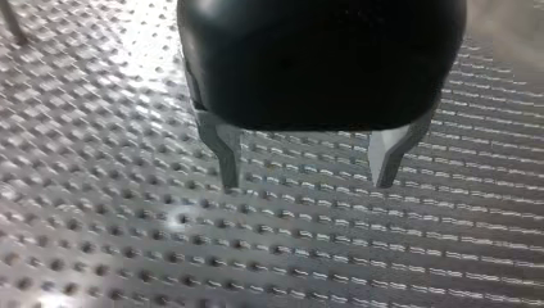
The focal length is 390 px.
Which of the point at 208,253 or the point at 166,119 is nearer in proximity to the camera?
the point at 208,253

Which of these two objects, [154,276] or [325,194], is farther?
[325,194]

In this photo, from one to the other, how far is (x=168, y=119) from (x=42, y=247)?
0.423 ft

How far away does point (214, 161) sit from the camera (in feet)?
1.008

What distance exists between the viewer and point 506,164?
1.124 ft

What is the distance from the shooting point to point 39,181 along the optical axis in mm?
280

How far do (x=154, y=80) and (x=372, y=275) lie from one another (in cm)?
24.1

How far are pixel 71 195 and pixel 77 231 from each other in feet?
0.095

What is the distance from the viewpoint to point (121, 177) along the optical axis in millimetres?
290

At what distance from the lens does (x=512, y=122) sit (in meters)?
0.370

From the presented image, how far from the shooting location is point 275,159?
315mm

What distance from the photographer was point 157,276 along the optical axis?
256 millimetres

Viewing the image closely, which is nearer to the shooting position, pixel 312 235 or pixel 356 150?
pixel 312 235

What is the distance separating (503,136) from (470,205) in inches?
3.54

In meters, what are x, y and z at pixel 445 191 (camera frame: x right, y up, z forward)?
(0.138, -0.021, 0.319)

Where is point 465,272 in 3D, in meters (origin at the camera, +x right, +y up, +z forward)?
(0.137, -0.078, 0.285)

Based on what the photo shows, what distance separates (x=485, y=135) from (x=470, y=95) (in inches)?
1.88

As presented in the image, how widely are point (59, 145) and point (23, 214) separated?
0.191 feet

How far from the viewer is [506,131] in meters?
0.363

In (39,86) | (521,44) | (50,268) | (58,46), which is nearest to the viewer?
(50,268)

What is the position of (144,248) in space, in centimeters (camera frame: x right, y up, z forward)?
(-8.9, -5.6, 26.5)

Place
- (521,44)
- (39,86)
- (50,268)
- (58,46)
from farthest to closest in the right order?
(521,44) > (58,46) > (39,86) > (50,268)

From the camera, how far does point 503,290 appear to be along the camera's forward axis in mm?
282
